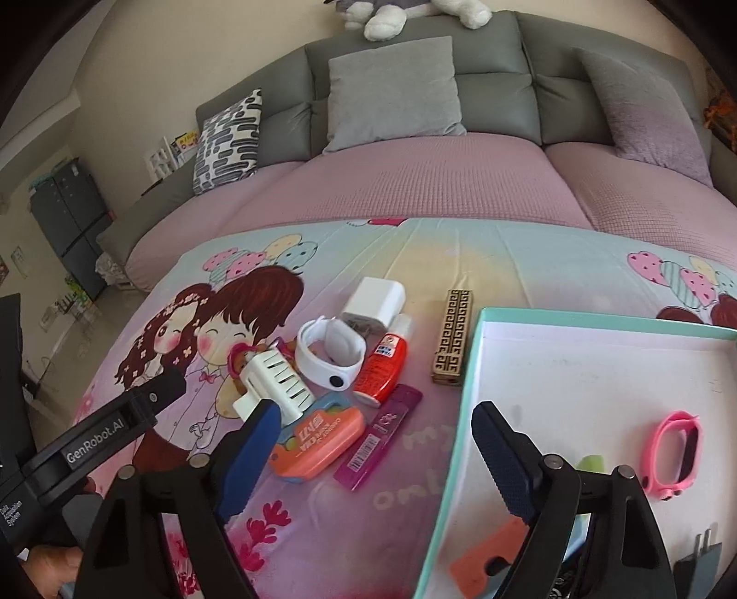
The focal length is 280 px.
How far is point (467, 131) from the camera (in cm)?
64.1
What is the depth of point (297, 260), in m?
0.335
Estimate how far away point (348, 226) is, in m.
0.369
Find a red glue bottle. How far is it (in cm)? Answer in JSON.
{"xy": [377, 379], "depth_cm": 19.0}
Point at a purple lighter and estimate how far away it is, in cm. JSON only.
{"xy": [367, 452], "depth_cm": 16.6}
